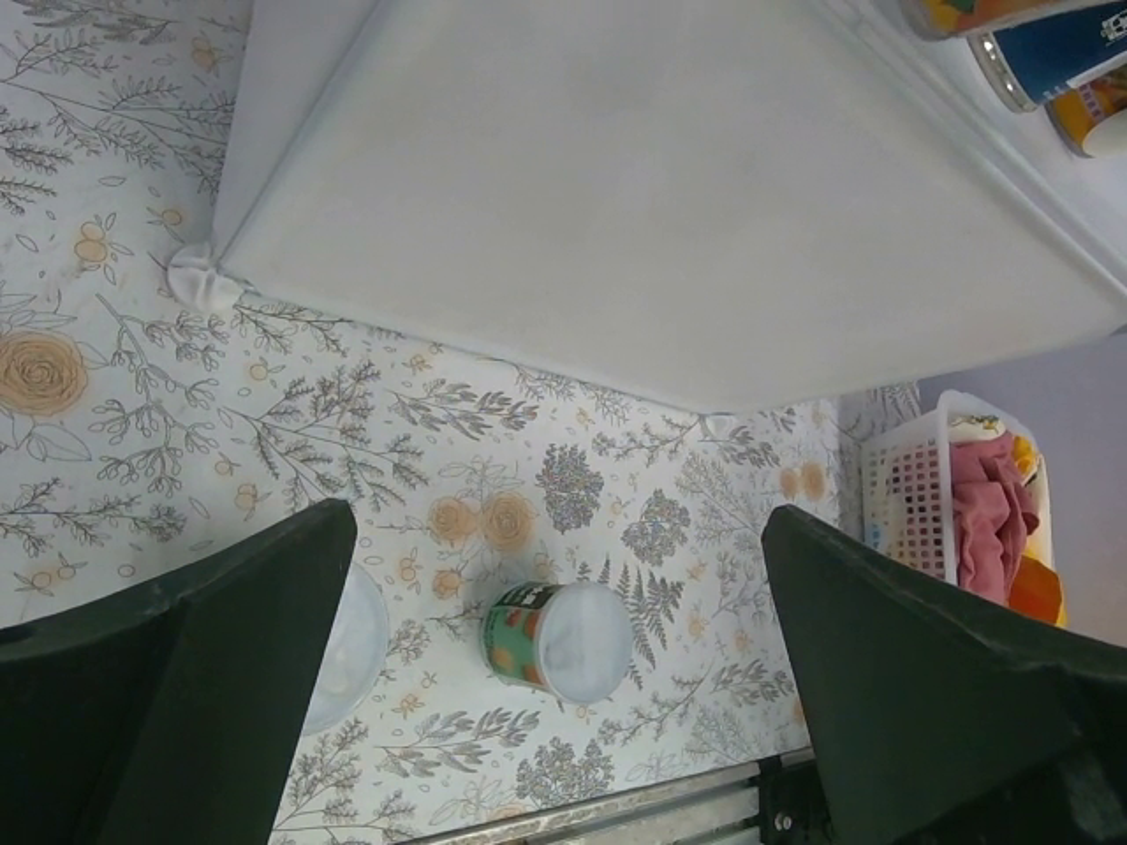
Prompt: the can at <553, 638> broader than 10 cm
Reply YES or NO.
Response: NO

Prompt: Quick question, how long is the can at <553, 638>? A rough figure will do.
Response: 9 cm

